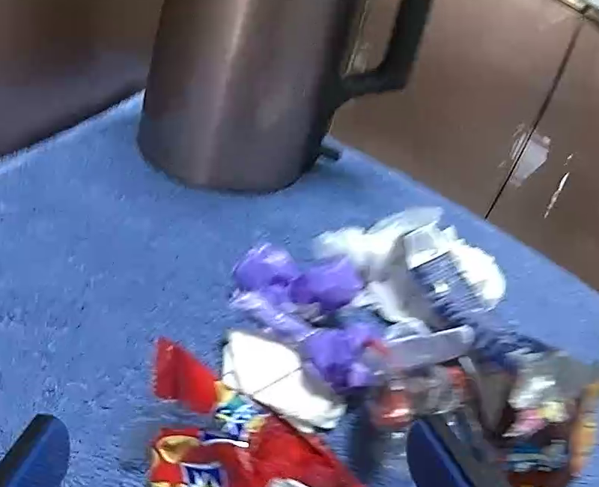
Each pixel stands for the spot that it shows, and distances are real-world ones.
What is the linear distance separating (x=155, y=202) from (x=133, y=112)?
0.465 feet

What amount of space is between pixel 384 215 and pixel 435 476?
290mm

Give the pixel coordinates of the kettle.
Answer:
(253, 63)

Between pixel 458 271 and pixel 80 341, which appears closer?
pixel 80 341

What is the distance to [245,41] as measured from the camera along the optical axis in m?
0.28

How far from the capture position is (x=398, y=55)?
32.8 cm

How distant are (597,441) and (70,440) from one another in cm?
31.7

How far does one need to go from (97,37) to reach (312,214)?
10.03 inches

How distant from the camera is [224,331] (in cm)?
23.4

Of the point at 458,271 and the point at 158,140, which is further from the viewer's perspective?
the point at 158,140

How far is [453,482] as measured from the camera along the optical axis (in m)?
0.09

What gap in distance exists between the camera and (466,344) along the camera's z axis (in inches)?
9.01

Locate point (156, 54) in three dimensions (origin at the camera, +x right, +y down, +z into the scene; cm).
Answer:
(-9.8, -13.8, 30.0)

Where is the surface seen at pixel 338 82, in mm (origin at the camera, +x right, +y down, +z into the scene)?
(32, -123, 337)

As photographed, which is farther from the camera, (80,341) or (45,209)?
(45,209)

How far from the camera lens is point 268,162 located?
336mm

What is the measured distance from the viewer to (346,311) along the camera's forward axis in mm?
266

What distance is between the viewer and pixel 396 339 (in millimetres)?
219
